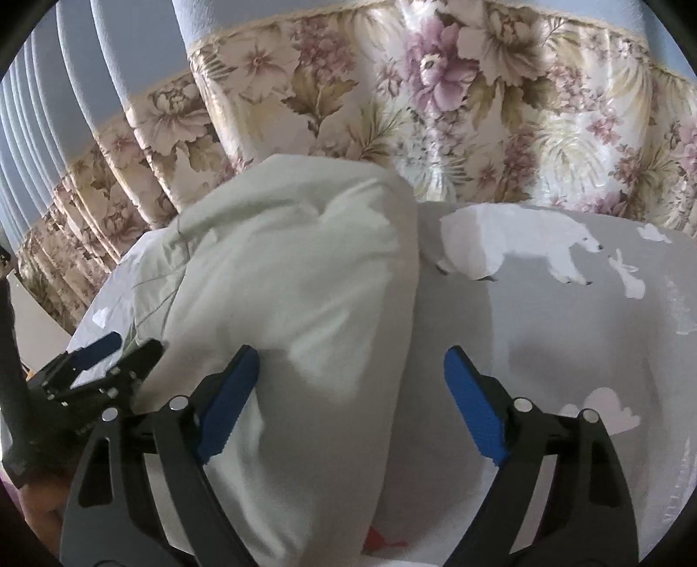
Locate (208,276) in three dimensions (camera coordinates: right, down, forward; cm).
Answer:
(-9.4, -0.2, 16.5)

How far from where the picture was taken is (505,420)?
6.0cm

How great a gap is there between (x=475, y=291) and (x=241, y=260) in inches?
6.61

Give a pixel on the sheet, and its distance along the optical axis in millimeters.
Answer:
(544, 327), 154 millimeters

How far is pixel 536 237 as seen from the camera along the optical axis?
0.686ft

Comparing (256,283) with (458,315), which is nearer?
(256,283)

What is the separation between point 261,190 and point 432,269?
0.146 meters

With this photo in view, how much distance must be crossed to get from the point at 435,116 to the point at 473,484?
33.7 centimetres

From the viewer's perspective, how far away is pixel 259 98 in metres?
0.248

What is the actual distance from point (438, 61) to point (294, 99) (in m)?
0.176

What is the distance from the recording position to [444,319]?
0.182 metres

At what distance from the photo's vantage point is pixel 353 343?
0.381 feet

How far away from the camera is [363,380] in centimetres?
11.0

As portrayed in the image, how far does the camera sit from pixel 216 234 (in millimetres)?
182

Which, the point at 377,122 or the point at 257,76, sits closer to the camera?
the point at 257,76

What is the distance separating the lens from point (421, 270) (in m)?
0.216

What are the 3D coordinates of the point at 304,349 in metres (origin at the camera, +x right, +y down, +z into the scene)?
(-0.019, 0.031, 0.116)

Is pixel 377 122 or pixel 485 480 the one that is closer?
pixel 485 480
